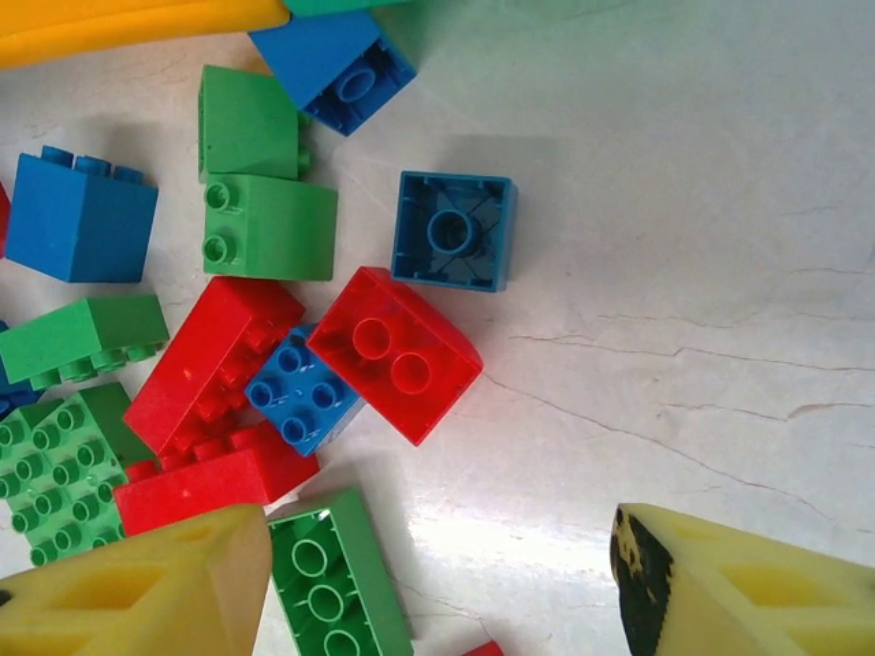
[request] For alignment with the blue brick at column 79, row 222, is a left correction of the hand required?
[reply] Yep.
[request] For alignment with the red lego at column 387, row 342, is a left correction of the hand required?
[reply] Yep.
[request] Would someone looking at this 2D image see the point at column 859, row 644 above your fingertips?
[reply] Nope.
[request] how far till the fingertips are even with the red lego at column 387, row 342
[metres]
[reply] About 0.08 metres.
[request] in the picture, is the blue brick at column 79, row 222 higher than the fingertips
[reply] Yep.
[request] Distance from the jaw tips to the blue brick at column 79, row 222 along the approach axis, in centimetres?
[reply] Roughly 11 centimetres.
